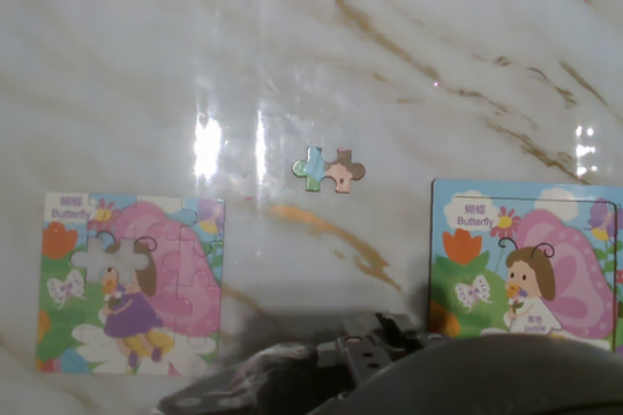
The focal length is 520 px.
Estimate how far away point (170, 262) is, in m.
0.359
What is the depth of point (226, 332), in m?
0.360
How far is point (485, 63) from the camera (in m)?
0.378
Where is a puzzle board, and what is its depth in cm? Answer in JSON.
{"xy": [133, 247], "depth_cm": 35.8}
